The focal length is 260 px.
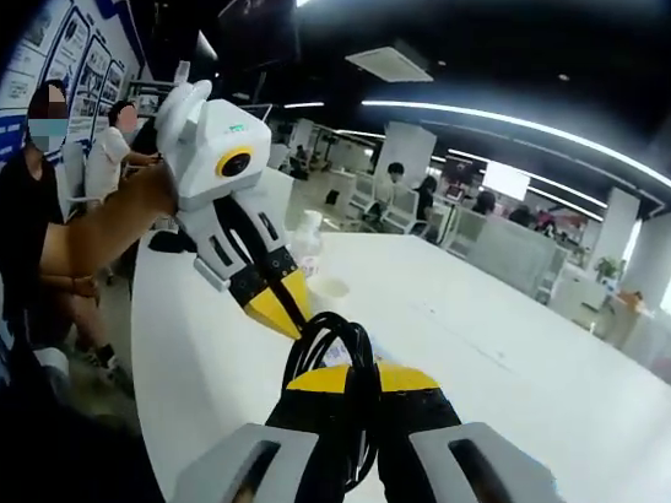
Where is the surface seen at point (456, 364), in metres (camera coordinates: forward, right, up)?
(0.402, 0.216, -0.208)

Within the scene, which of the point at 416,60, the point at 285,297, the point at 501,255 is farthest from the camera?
the point at 416,60

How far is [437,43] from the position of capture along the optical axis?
2.260 meters

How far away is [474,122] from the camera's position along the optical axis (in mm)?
3854

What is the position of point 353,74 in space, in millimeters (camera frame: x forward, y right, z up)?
(3852, 259, 3160)

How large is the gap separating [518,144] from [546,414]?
202.38 inches

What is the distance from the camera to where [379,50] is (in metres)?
2.639

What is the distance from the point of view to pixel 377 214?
3.380m

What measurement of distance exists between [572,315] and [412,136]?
4.231m

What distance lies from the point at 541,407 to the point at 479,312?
1.157 ft

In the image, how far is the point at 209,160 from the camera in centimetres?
13.7

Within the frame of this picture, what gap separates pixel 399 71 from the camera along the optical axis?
3128 mm

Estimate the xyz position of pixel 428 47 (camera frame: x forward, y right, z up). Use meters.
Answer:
(2.418, 1.128, 2.644)

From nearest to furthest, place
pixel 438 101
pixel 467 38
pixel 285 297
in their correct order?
pixel 285 297, pixel 467 38, pixel 438 101

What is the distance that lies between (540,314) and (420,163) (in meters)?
4.621

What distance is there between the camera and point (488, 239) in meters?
1.272

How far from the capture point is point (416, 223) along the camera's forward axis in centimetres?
309.5

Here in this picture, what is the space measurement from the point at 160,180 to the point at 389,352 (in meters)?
0.398

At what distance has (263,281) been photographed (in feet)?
0.616

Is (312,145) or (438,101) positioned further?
(312,145)

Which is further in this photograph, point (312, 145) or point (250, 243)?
point (312, 145)

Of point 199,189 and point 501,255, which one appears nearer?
point 199,189

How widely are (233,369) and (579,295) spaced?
11.029ft
